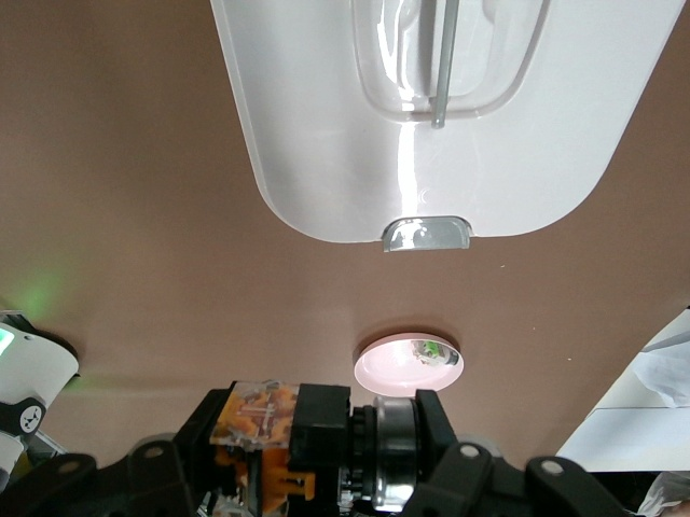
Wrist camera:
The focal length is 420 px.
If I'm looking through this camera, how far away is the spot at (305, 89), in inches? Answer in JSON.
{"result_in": 9.0}

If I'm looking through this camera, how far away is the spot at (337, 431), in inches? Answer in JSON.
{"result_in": 4.9}

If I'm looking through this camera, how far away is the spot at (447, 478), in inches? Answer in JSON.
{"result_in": 3.9}

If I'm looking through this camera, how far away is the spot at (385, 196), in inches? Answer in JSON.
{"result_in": 10.9}

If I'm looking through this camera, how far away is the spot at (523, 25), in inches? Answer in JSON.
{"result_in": 8.2}

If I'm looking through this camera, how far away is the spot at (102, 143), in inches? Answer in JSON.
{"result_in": 16.2}

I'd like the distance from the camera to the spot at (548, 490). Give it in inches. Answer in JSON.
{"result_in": 3.8}

